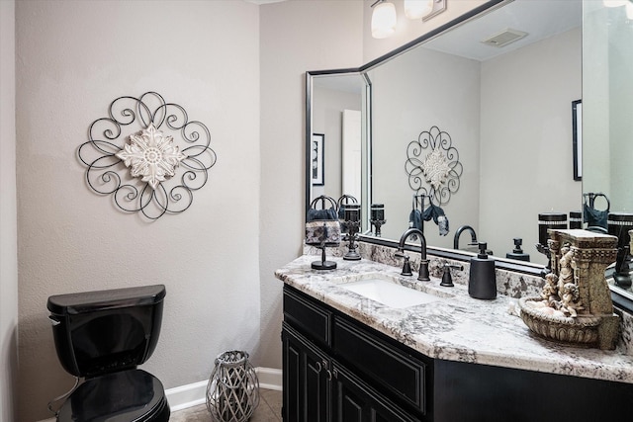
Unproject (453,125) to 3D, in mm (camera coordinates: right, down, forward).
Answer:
(676, -425, 1736)

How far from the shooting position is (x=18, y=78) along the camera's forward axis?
1.85m

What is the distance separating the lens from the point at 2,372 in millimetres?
1611

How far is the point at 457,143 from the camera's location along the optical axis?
5.63 ft

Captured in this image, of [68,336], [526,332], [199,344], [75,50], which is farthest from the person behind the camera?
[199,344]

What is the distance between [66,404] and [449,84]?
2258 mm

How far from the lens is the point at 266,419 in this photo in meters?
2.14

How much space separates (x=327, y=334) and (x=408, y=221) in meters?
0.85

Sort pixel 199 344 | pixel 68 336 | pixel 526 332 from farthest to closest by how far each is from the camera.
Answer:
pixel 199 344 > pixel 68 336 > pixel 526 332

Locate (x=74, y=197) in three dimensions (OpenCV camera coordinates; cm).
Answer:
(-136, -8, 197)

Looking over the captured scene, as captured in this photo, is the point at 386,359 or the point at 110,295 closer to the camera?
the point at 386,359

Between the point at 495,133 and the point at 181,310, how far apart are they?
2.05m

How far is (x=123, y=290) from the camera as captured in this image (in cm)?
192

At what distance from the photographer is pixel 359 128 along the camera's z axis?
2357mm

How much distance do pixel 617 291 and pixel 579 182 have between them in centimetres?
42

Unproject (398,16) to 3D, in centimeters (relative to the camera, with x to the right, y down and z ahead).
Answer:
(48, -114, 206)

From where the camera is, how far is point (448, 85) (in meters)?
1.78

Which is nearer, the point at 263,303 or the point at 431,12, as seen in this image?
the point at 431,12

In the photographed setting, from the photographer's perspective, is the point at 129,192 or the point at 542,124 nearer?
the point at 542,124

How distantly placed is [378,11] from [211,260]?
186 centimetres

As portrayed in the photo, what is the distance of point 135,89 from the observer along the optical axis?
2.09 meters

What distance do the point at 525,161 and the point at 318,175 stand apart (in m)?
1.29

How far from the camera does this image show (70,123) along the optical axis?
76.8 inches
